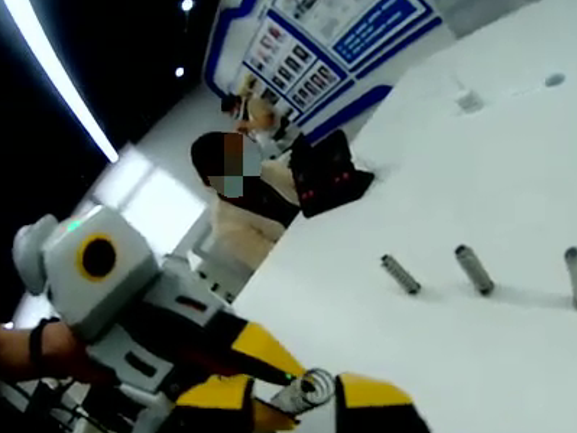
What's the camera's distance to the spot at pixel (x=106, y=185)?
4.08 m
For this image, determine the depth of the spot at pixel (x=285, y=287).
0.59 m
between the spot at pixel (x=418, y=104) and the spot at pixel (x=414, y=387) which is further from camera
the spot at pixel (x=418, y=104)
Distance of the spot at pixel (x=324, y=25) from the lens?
2.40 m
